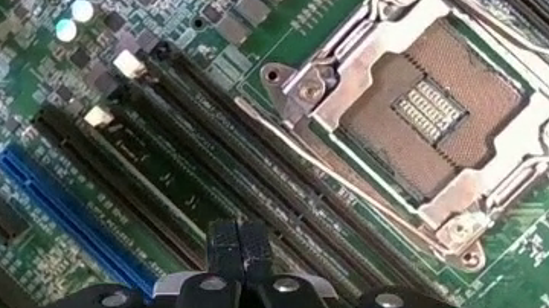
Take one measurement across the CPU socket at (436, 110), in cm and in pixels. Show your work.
Physical span: about 8.3 cm
Opposite edges: (335, 32), (533, 185)
Span in the image = sqrt((533 - 335)^2 + (185 - 32)^2) = 250 px
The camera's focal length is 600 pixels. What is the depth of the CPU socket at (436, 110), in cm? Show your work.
Distance = focal length * physical span / span in the image = 600 * 8.3 / 250 = 19.9 cm
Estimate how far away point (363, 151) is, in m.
0.21
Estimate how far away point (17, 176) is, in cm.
21.5
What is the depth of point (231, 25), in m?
0.21
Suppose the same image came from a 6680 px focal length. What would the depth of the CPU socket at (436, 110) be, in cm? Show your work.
Distance = focal length * physical span / span in the image = 6680 * 8.3 / 250 = 221.8 cm
